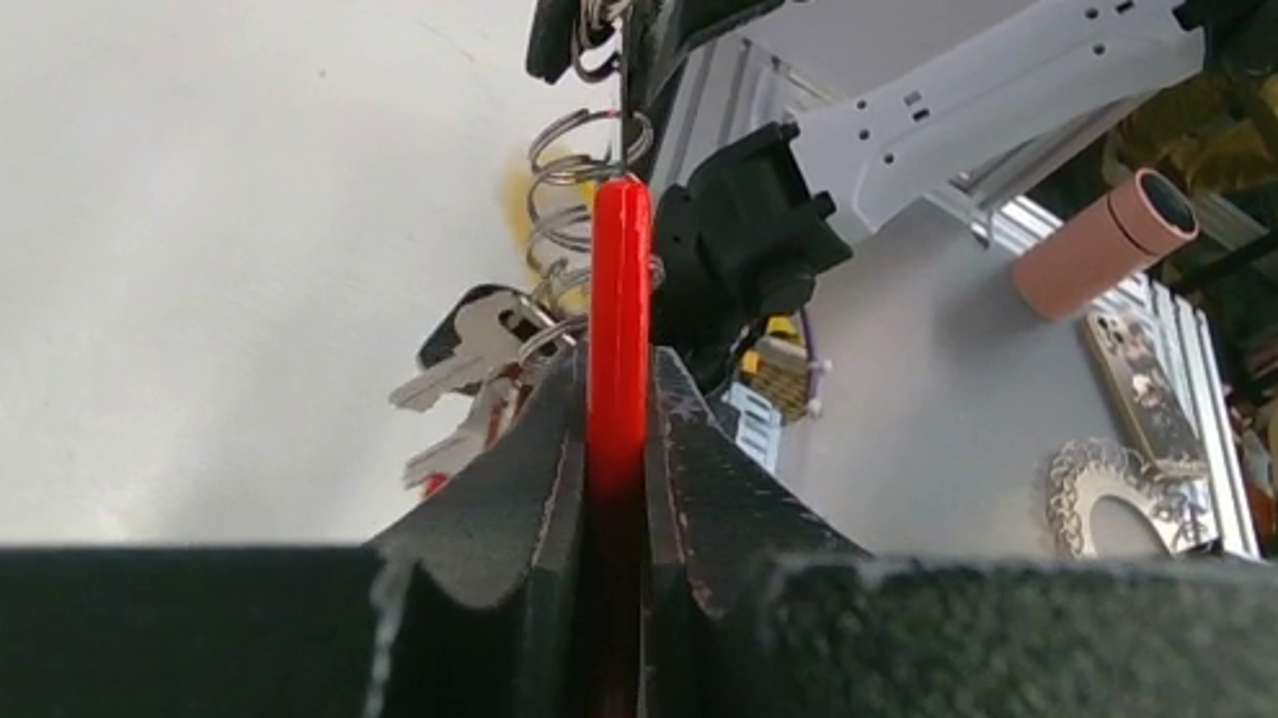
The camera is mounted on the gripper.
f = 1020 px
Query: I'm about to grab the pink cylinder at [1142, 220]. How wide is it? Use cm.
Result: 6.0 cm
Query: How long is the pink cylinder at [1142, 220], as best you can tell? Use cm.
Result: 14.2 cm
